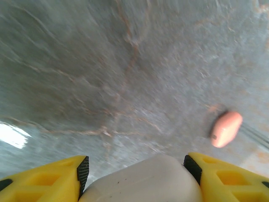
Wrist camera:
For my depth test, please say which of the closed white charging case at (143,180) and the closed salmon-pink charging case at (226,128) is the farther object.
closed salmon-pink charging case
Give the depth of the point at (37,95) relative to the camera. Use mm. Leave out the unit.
85
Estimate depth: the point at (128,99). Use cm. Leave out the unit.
12.2
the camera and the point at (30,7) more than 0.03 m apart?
yes
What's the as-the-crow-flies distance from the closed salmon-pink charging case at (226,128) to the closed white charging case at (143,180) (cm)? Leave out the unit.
20.1
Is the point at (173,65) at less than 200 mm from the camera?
yes
